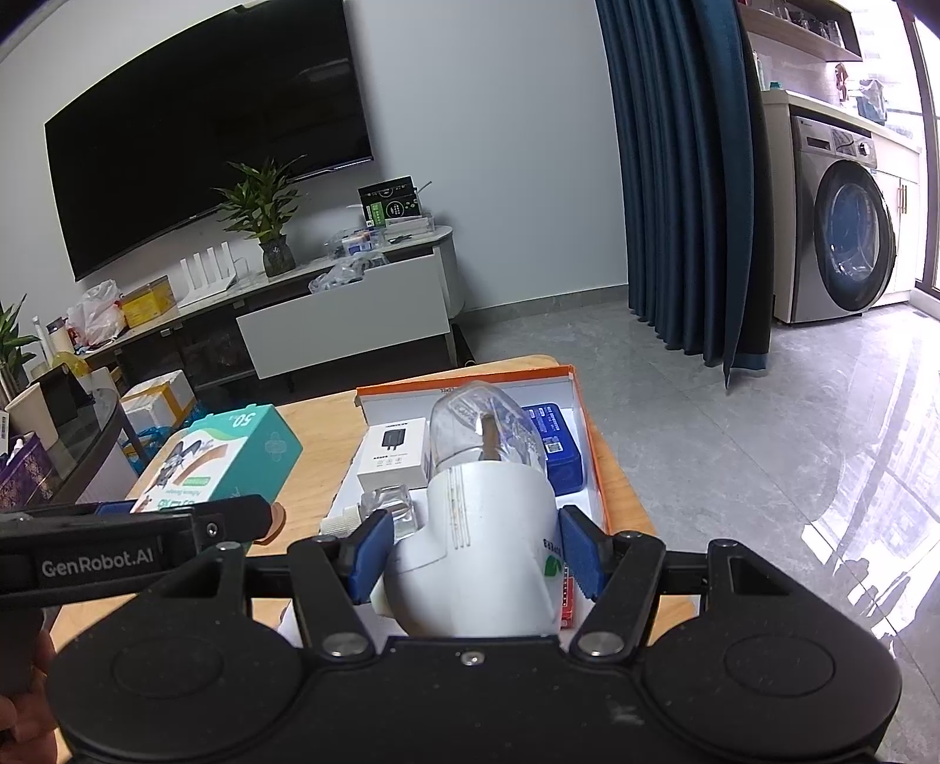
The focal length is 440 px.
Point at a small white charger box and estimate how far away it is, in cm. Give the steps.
Pixel: (393, 452)
Edge pixels: (358, 460), (423, 453)
Size in pixels = √((423 - 358)² + (460 - 453)²) = 65 px
Actual size ≈ 5.9 cm
Distance = focal length · actual size / size in pixels = 440 · 5.9 / 65 = 39.9 cm
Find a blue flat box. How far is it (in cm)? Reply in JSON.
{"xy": [559, 446], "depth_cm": 33.7}
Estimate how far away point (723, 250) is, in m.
1.005
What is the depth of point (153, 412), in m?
1.033
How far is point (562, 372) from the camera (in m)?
0.419
